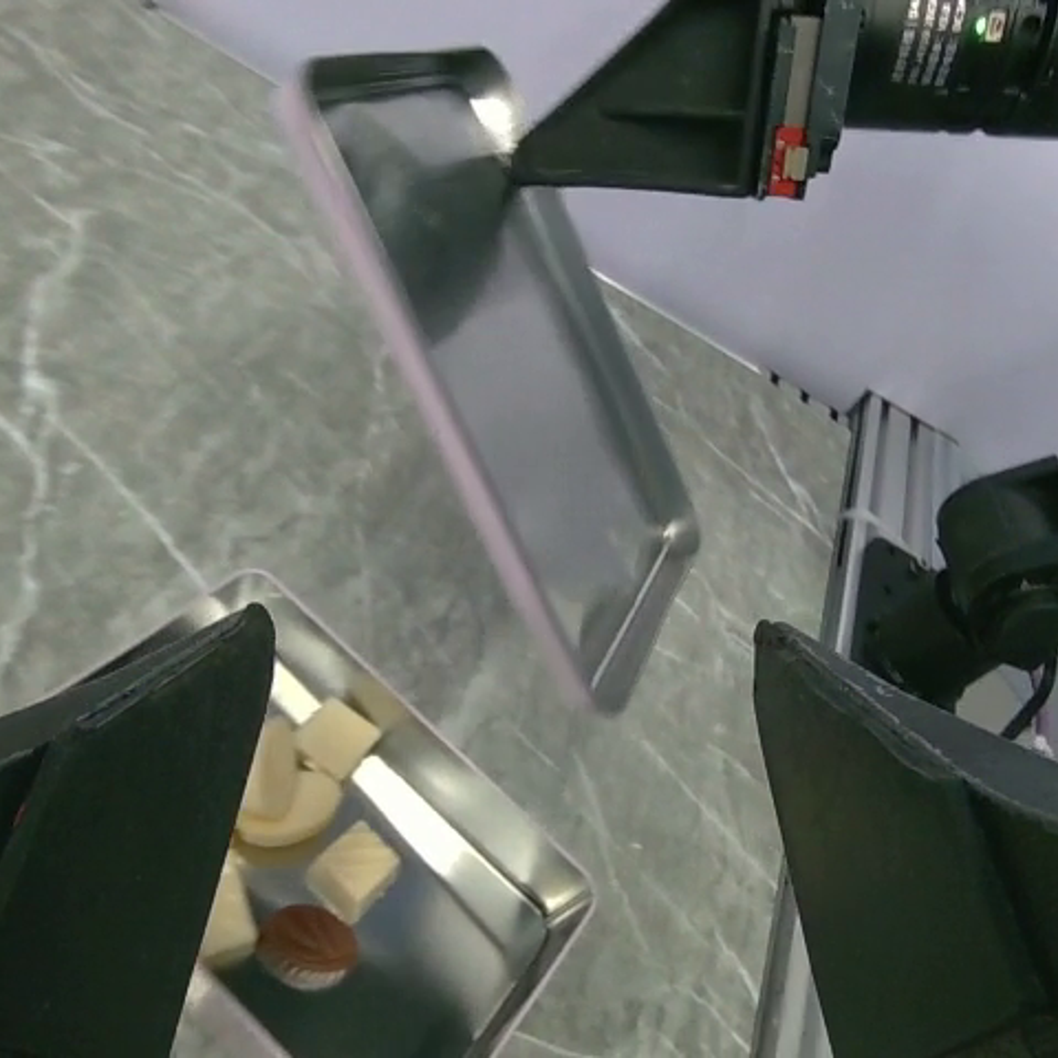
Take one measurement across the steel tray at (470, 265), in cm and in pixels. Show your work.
True size ≈ 19.4 cm
Edge pixels: (370, 56), (655, 635)
Apparent size = √((655 - 370)² + (635 - 56)²) = 645 px
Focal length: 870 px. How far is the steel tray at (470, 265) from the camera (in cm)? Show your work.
Depth = focal length · true size / apparent size = 870 · 19.4 / 645 = 26.2 cm
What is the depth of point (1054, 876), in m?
0.061
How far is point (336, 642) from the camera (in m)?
0.379
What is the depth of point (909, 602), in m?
0.509
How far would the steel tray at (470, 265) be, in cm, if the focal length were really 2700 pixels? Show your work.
Depth = focal length · true size / apparent size = 2700 · 19.4 / 645 = 81.2 cm
